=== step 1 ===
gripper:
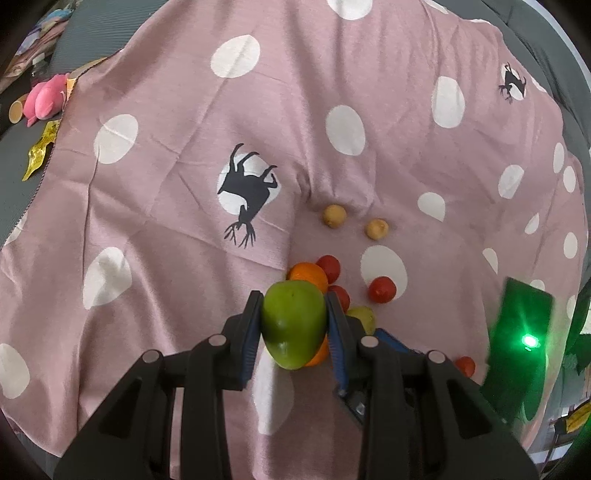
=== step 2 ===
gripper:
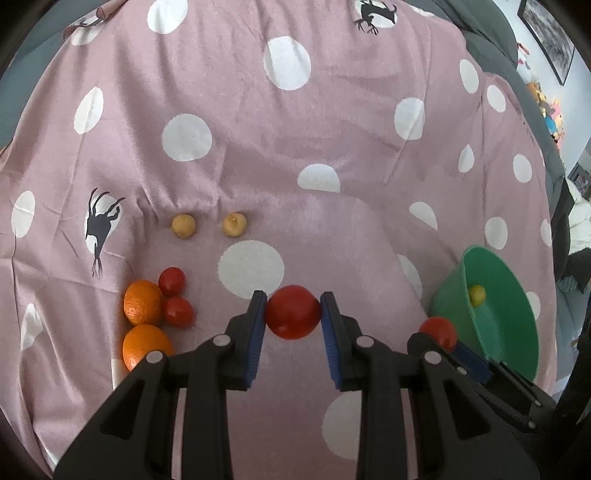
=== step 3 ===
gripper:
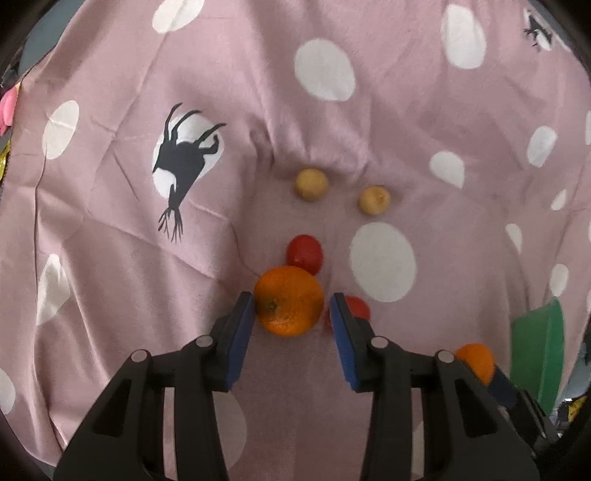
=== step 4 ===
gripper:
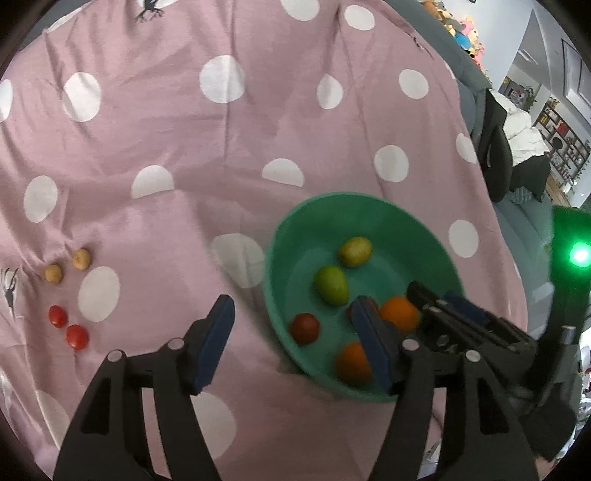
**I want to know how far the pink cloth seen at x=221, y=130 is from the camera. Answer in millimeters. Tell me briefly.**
289 mm from the camera.

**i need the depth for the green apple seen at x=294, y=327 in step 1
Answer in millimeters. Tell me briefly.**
The depth is 97 mm.

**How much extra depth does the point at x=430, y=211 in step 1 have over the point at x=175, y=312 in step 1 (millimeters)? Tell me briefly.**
Roughly 170 mm.

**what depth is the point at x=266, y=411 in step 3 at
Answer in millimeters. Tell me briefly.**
Somewhere near 117 mm.

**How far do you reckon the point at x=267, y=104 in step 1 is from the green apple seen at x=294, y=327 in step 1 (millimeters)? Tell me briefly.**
I get 245 mm.

